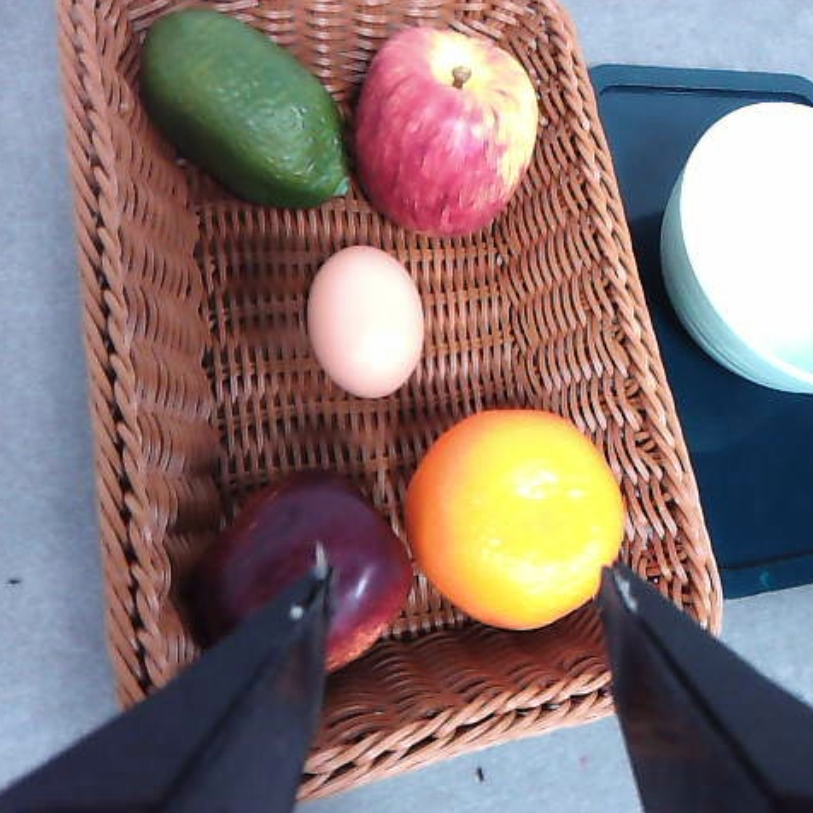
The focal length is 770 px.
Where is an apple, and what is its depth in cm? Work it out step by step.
Location: (446, 128)
Endpoints: (419, 232), (468, 36)
Size in pixels = √((468 − 419)² + (232 − 36)²) = 202 px
Real size ≈ 7.6 cm
Depth = focal length × real size / size in pixels = 770 × 7.6 / 202 = 29.0 cm
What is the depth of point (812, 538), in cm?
36.9
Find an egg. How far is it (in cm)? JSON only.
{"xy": [366, 320], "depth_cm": 28.0}
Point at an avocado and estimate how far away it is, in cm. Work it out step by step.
Location: (245, 108)
Endpoints: (202, 170), (289, 54)
Size in pixels = √((289 − 202)² + (170 − 54)²) = 145 px
Real size ≈ 5.4 cm
Depth = focal length × real size / size in pixels = 770 × 5.4 / 145 = 28.7 cm
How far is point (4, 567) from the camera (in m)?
0.27
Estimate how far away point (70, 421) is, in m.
0.29
